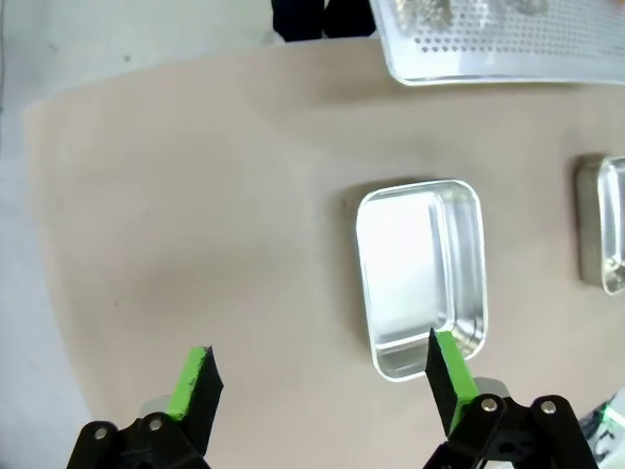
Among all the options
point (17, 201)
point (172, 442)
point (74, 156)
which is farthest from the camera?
point (17, 201)

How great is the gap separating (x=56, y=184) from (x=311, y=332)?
0.302 metres

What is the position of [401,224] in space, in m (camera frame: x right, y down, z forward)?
(0.092, -0.010, 0.394)

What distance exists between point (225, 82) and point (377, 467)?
474 millimetres

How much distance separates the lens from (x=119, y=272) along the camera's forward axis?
0.344 meters

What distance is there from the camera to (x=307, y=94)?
366 millimetres

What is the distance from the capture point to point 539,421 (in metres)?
0.081

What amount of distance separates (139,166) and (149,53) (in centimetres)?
108.0

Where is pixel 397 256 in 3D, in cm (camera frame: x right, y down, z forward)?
(8.8, 2.3, 39.5)

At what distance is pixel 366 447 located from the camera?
16.15 inches

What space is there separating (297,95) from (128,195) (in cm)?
19.1

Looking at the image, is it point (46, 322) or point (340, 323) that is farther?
point (46, 322)

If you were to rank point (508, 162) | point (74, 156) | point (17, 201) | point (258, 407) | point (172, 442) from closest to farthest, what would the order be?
point (172, 442) < point (74, 156) < point (258, 407) < point (508, 162) < point (17, 201)

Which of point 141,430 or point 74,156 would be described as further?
point 74,156

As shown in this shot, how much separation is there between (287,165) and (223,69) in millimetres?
115

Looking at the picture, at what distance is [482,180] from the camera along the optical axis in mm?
410

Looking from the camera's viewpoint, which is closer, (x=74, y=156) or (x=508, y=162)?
(x=74, y=156)

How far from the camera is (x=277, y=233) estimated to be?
37.0 cm

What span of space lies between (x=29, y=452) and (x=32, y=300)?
28.39 inches

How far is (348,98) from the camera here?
1.227ft

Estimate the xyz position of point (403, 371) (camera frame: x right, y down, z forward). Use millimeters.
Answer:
(90, 136, 359)

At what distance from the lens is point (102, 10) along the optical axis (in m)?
1.111

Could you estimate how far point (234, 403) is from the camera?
0.375m
